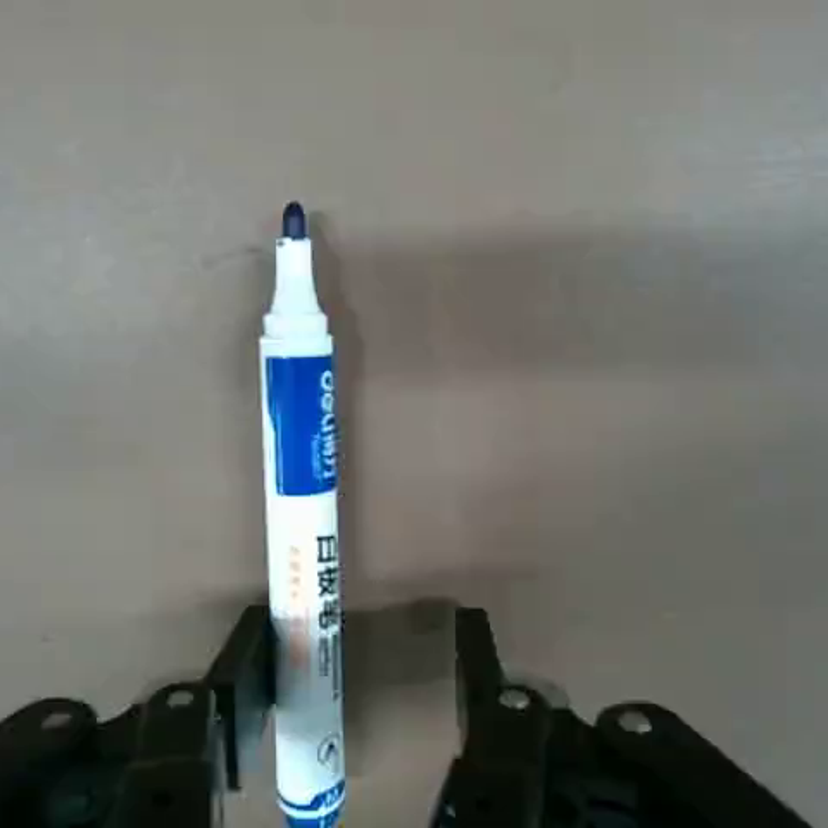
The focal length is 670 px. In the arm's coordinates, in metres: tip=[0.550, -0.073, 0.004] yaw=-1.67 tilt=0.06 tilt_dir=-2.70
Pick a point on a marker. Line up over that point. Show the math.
Marker: at (294, 345)
Spot straight below the gripper: (368, 628)
Gap right in the image ≈ -0.012 m
Gap up in the image ≈ 0.069 m
Image right, in the arm's axes = (cos(yaw), sin(yaw)) = (cos(-1.67), sin(-1.67)) = (-0.099, -0.995)
Image up, in the arm's axes = (-sin(yaw), cos(yaw)) = (0.995, -0.099)
Move = gap right · image right + gap up · image up = -0.012 · (-0.099, -0.995) + 0.069 · (0.995, -0.099) = (0.070, 0.005) m
Goal = tip + move = (0.550, -0.073) + (0.070, 0.005) = (0.620, -0.068) m
Length of the move = √(0.070² + 0.005²) = 0.070 m
Lined up already (within 0.02 m)? 0.070 ≥ 0.02, so no
